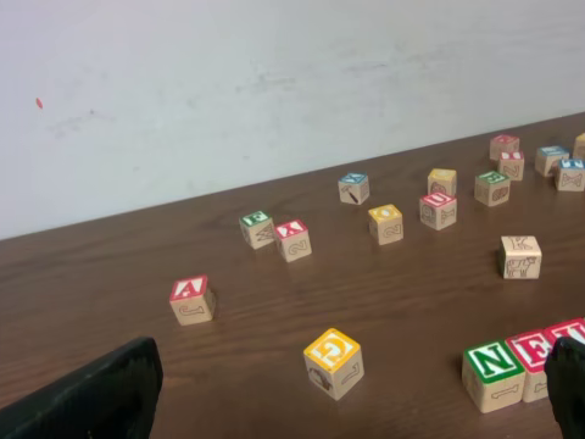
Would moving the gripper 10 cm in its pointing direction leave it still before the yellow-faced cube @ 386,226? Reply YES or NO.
YES.
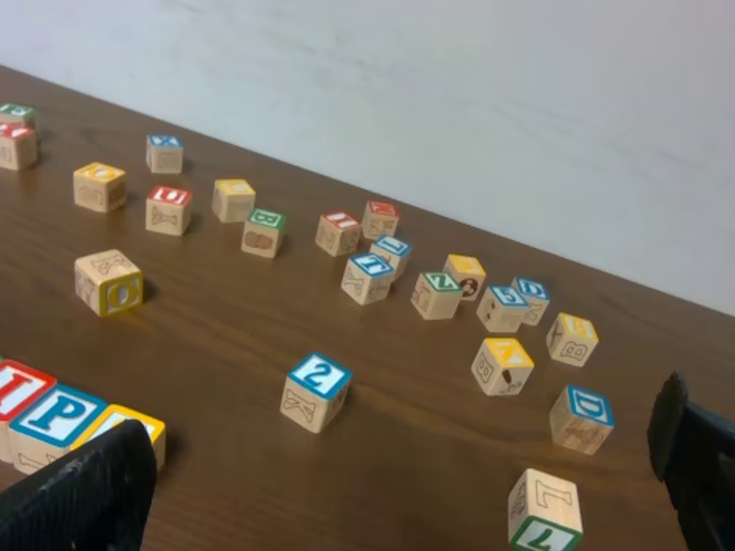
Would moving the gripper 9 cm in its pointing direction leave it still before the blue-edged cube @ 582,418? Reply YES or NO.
YES.
